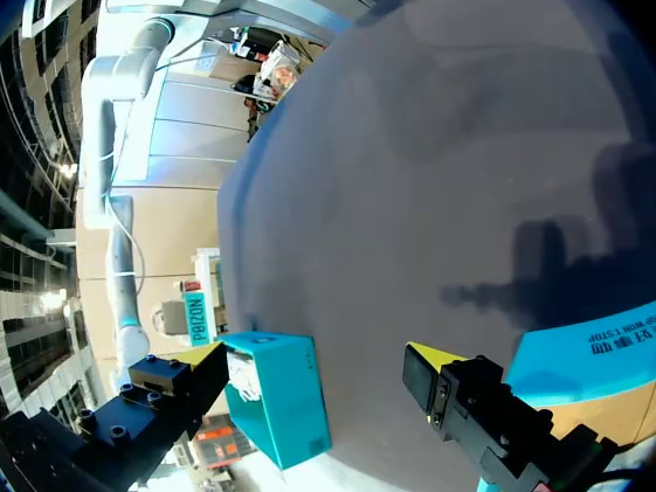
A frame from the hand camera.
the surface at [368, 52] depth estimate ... 0.36 m
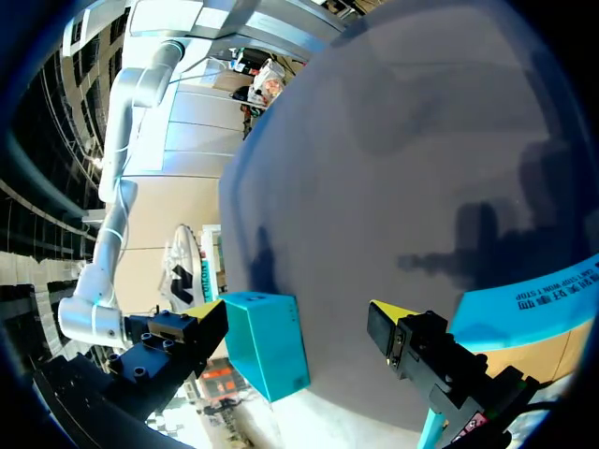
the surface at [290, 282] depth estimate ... 0.53 m
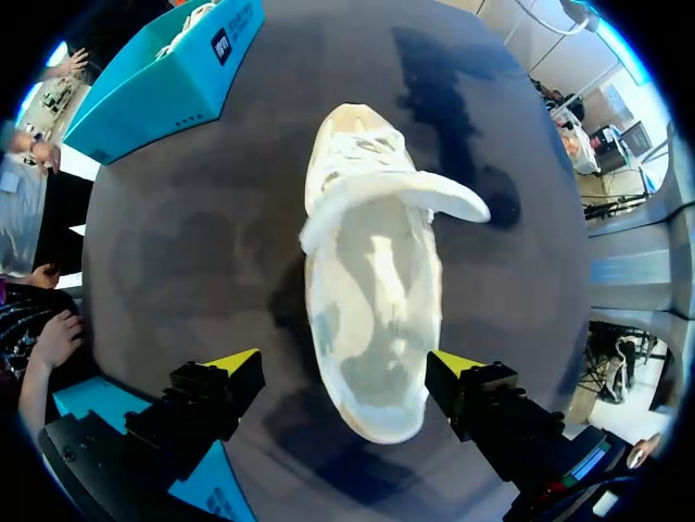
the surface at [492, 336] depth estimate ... 0.23 m
